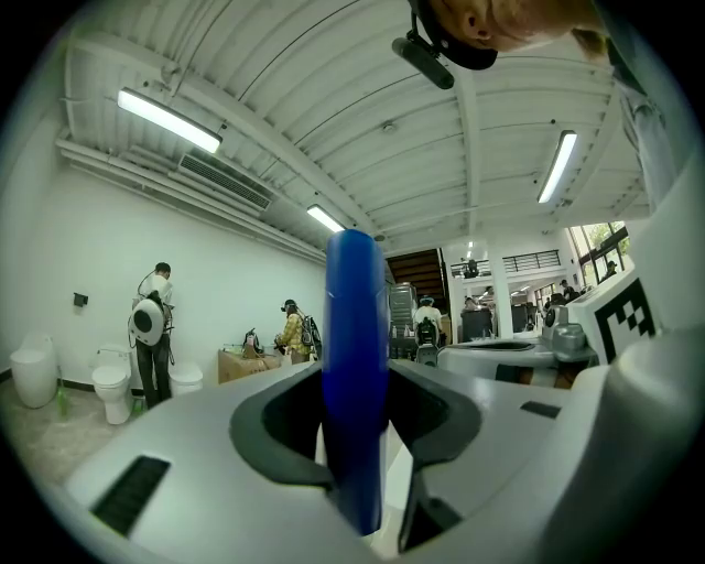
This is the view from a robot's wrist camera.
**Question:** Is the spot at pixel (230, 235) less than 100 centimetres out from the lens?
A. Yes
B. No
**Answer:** B. No

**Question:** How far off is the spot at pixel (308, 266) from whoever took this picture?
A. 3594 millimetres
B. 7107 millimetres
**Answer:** A. 3594 millimetres

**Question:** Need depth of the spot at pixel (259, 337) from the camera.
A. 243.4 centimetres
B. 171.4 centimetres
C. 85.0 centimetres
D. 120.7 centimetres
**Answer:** A. 243.4 centimetres

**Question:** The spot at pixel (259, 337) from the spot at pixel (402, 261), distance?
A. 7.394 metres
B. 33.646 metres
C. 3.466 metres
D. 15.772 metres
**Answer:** C. 3.466 metres

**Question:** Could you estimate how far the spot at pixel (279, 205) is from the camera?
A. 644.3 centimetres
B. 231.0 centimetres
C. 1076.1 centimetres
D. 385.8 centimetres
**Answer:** B. 231.0 centimetres

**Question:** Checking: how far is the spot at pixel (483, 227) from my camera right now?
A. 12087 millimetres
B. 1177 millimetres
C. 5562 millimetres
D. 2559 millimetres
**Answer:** D. 2559 millimetres

